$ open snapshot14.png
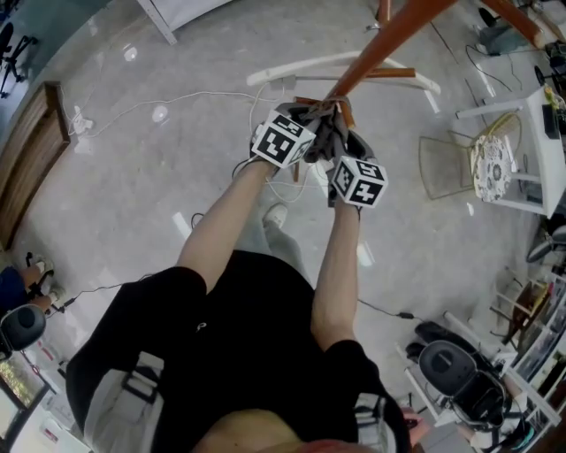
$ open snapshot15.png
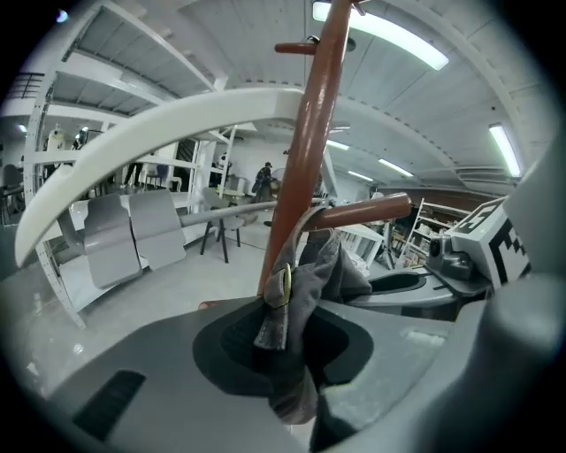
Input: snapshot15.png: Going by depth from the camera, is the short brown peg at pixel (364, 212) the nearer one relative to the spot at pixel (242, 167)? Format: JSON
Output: {"estimate": true}
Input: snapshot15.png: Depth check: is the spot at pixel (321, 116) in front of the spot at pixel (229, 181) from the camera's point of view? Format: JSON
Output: {"estimate": true}
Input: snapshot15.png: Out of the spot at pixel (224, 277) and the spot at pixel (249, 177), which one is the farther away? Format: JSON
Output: {"estimate": "spot at pixel (249, 177)"}
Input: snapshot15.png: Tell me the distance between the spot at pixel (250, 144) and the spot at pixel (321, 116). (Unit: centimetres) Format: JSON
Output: {"estimate_cm": 565}
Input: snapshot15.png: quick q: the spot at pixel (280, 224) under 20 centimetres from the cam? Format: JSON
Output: {"estimate": true}
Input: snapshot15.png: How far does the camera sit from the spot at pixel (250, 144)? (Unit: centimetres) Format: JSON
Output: {"estimate_cm": 462}
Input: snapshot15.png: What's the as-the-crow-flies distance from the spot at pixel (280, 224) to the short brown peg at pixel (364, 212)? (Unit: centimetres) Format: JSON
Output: {"estimate_cm": 7}
